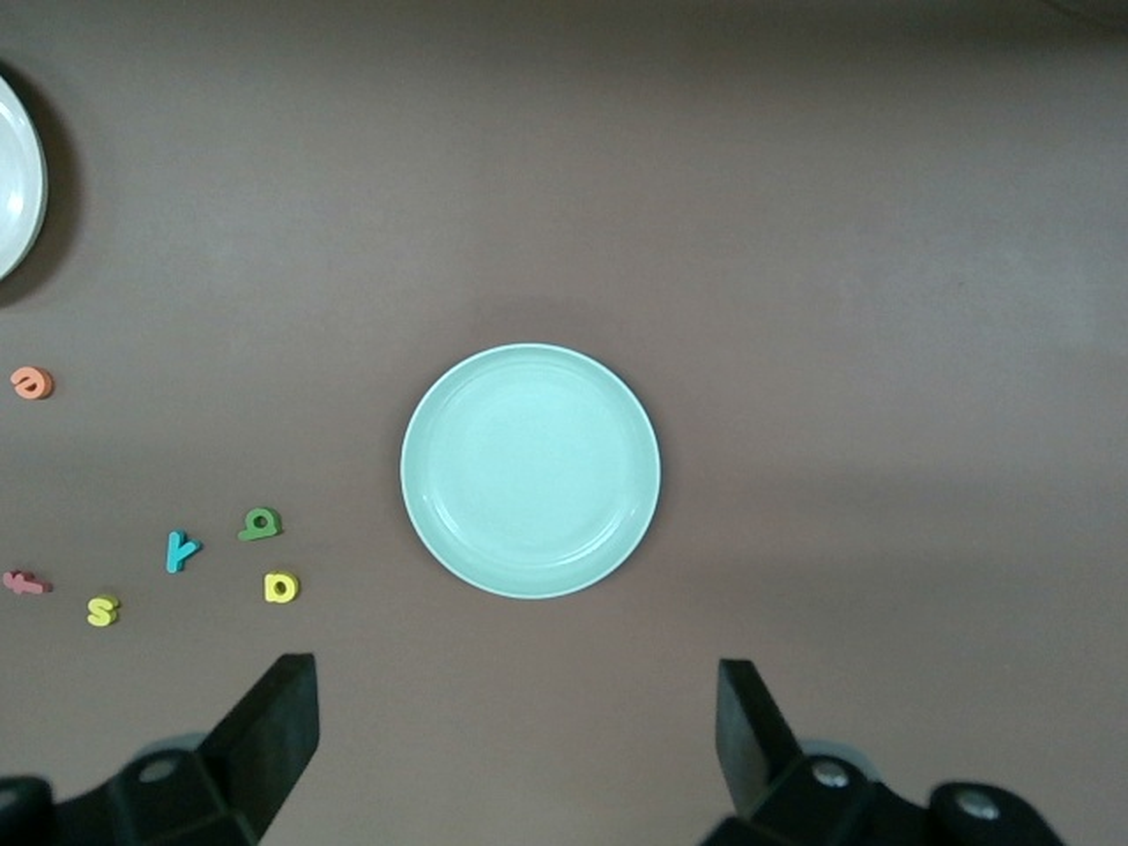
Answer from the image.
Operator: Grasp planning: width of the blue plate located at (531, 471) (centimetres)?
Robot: 19.8 cm
